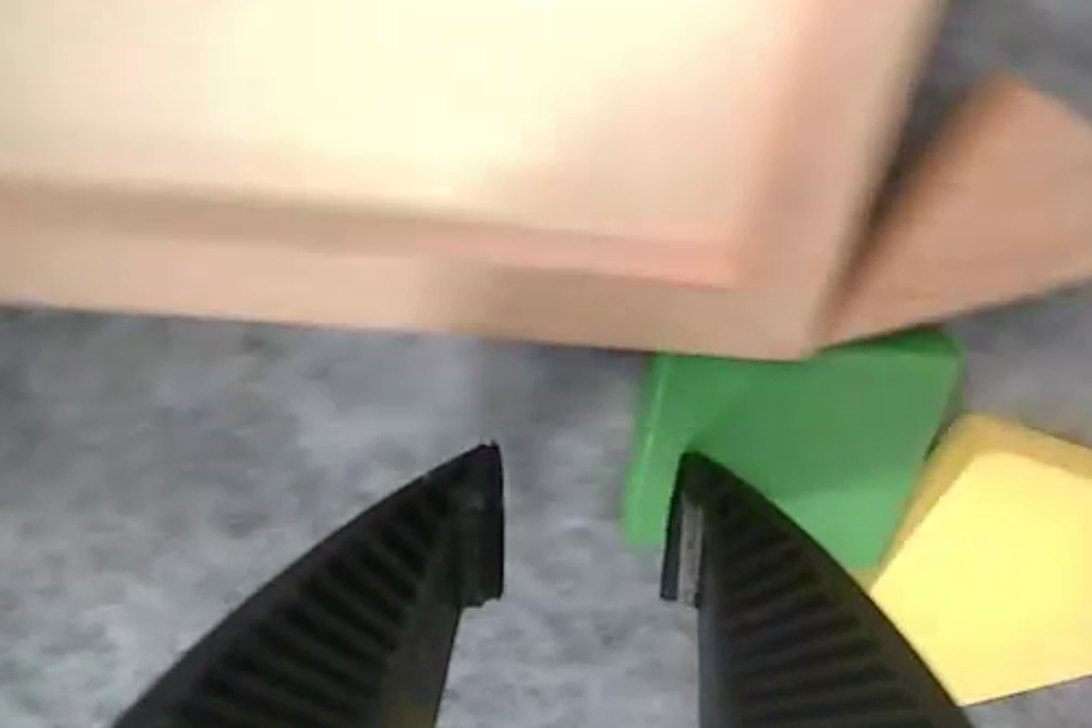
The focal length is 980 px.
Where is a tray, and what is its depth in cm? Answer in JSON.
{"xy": [406, 86], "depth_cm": 9.8}
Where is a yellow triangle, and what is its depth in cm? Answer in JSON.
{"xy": [1077, 552], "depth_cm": 13.1}
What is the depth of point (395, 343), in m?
0.118
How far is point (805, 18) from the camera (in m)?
0.094
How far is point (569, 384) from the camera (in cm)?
12.1
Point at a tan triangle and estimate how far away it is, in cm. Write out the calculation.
Location: (1012, 201)
Endpoints: (984, 87), (1037, 292)
Size in pixels = sqrt((1037 - 984)^2 + (292 - 87)^2) = 212 px
Physical size: about 2.2 cm
Depth = focal length * physical size / size in pixels = 980 * 2.2 / 212 = 10.2 cm
